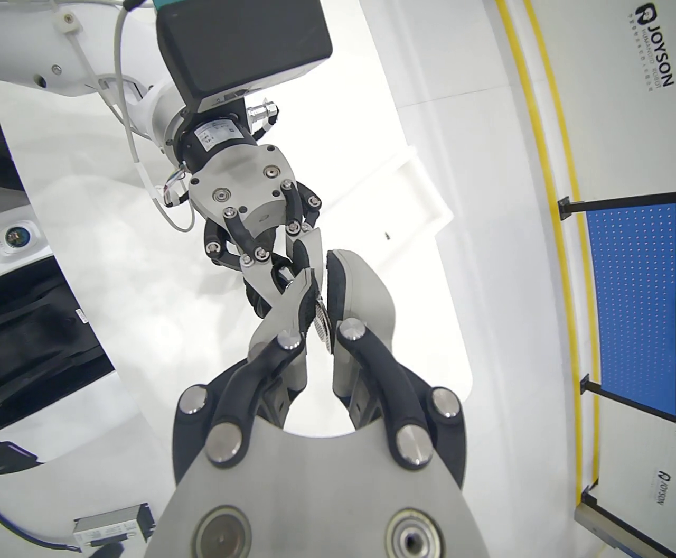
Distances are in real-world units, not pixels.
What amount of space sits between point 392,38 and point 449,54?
36.6 centimetres

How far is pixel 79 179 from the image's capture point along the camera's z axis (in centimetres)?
32.5

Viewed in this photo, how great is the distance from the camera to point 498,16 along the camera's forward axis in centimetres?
139.6

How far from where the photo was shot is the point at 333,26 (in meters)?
0.424

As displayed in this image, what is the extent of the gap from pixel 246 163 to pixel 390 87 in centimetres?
131.6

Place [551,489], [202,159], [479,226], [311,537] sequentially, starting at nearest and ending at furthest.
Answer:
[311,537], [202,159], [479,226], [551,489]

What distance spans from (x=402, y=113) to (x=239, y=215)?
132.7 centimetres

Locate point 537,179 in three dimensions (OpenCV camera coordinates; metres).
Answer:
(1.410, -0.598, 1.563)

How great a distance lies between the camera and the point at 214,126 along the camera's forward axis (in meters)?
0.179

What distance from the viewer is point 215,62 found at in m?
0.090

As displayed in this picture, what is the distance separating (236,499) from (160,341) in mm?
398

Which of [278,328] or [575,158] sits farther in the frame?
[575,158]

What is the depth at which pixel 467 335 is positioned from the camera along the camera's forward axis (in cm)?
144.0

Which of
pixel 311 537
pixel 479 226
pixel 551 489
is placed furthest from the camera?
pixel 551 489

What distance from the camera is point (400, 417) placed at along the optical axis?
63mm

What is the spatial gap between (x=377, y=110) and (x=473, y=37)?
61.00 inches

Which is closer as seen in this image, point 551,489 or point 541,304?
point 541,304

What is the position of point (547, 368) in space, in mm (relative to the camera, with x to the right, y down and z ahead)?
(1654, 725, 1744)

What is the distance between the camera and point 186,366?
0.386 m

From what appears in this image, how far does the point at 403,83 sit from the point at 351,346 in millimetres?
1492

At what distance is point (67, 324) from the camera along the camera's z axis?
24.23 inches

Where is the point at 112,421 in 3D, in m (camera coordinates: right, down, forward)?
(-0.540, 0.386, 0.611)
